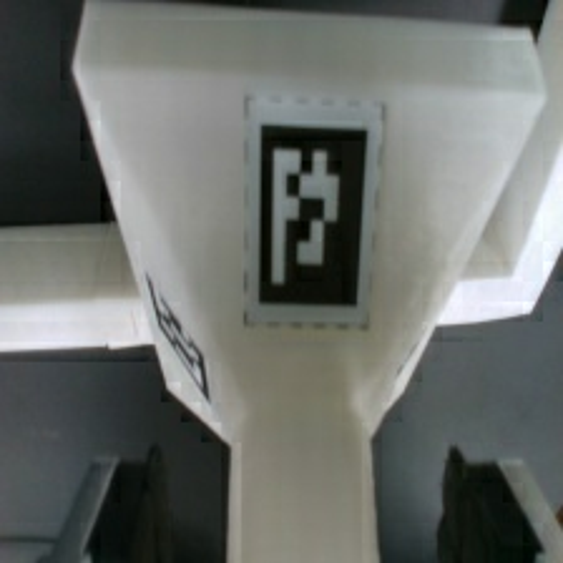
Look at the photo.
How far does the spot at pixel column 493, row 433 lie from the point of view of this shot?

It's 33.2 centimeters away.

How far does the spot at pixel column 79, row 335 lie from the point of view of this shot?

It's 19.8 centimeters away.

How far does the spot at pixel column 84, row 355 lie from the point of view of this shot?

It's 25.5 centimeters away.

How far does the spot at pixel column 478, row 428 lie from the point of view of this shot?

It's 32.6 centimeters away.

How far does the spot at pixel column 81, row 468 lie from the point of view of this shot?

It's 31.4 centimeters away.

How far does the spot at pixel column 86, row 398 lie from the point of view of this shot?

It's 27.5 centimeters away.

